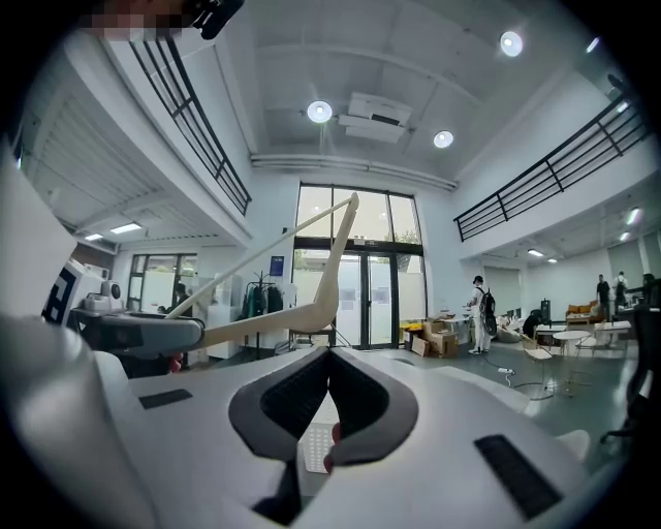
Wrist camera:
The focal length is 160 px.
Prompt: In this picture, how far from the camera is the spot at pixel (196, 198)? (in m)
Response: 1.51 meters

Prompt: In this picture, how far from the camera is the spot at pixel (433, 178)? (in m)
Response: 3.60 meters

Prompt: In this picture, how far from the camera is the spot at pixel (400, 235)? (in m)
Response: 3.86 meters

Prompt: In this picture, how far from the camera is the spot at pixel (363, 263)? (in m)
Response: 3.61 meters

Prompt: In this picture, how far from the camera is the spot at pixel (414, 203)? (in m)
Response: 4.07 meters

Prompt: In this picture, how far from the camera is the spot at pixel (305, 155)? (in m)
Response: 3.19 meters

